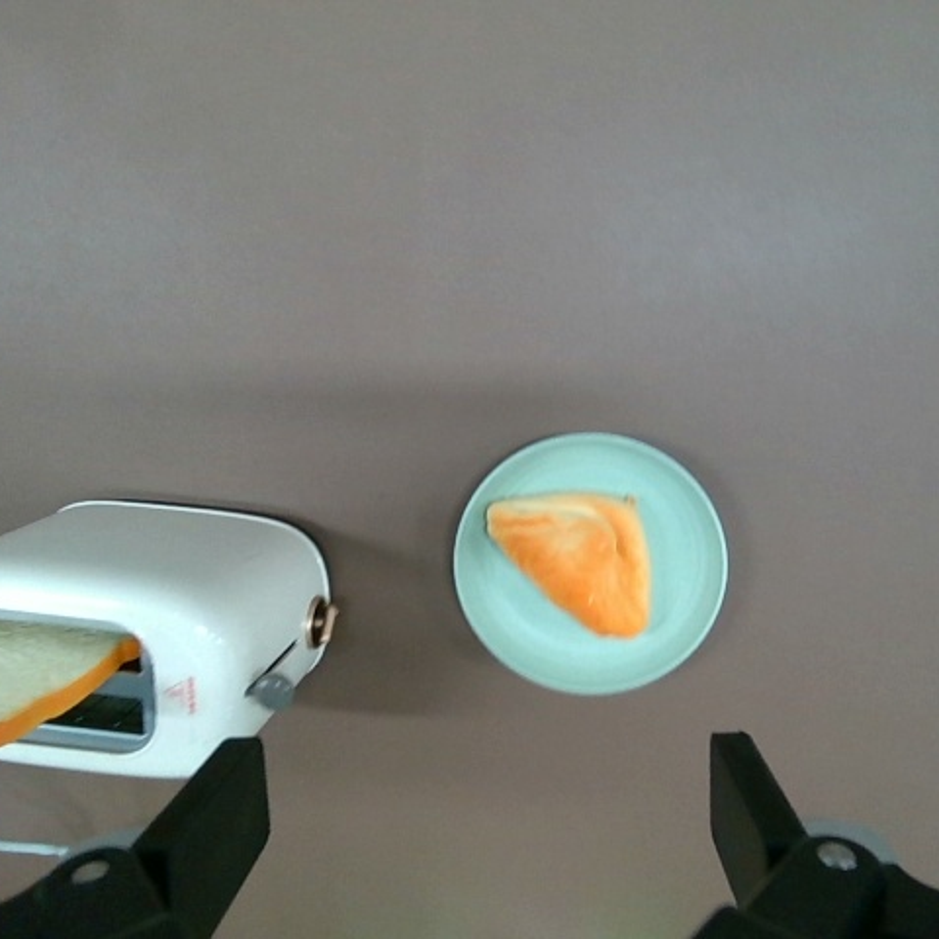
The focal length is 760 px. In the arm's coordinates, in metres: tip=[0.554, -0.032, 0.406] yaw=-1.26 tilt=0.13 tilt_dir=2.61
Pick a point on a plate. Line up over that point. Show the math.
Plate: at (681, 609)
Where the gripper would land: (584, 425)
Gap right in the image ≈ 0.072 m
Gap up in the image ≈ -0.139 m
Image right, in the arm's axes = (cos(yaw), sin(yaw)) = (cos(-1.26), sin(-1.26)) = (0.306, -0.952)
Image up, in the arm's axes = (-sin(yaw), cos(yaw)) = (0.952, 0.306)
Move = gap right × image right + gap up × image up = 0.072 × (0.306, -0.952) + (-0.139) × (0.952, 0.306) = (-0.110, -0.111) m
New position = tip + move = (0.554, -0.032) + (-0.110, -0.111) = (0.444, -0.143) m
Distance to move = √((-0.110)² + (-0.111)²) = 0.156 m
Lined up already (within 0.02 m)? 0.156 ≥ 0.02, so no
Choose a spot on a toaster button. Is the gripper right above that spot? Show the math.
Toaster button: at (274, 685)
Where the gripper would land: (584, 425)
Gap right in the image ≈ -0.182 m
Gap up in the image ≈ -0.134 m
Image right, in the arm's axes = (cos(yaw), sin(yaw)) = (cos(-1.26), sin(-1.26)) = (0.306, -0.952)
Image up, in the arm's axes = (-sin(yaw), cos(yaw)) = (0.952, 0.306)
Move = gap right × image right + gap up × image up = -0.182 × (0.306, -0.952) + (-0.134) × (0.952, 0.306) = (-0.183, 0.132) m
New position = tip + move = (0.554, -0.032) + (-0.183, 0.132) = (0.371, 0.100) m
Distance to move = √((-0.183)² + 0.132²) = 0.226 m
Lined up (within 0.02 m)? 0.226 ≥ 0.02, so no
